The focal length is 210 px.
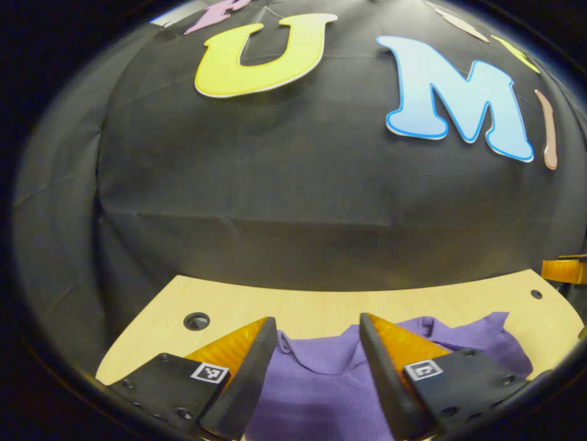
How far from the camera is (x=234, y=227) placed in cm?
42.7

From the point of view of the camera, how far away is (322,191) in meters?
0.368

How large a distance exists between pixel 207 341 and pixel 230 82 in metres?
0.579

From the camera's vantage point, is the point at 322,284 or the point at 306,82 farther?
the point at 322,284

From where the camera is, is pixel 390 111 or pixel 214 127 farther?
pixel 214 127

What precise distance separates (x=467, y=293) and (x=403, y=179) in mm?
377

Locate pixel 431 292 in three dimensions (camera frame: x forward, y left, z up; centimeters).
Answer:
(38.9, -33.5, -20.1)

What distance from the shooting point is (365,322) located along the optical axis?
0.385ft

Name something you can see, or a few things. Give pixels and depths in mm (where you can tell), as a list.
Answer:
- pale wooden table [316,304]: 397 mm
- black booth wall [316,202]: 376 mm
- purple knit garment [322,388]

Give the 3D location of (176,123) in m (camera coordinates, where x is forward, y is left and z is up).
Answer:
(0.380, 0.288, 0.263)

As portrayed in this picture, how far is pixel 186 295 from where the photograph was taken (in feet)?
1.332

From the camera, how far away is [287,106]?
0.329 m

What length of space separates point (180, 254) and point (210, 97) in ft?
1.468

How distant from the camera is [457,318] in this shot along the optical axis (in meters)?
0.286

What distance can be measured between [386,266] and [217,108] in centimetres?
53.2

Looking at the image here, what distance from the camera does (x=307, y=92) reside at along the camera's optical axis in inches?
12.33

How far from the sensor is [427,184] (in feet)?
1.082
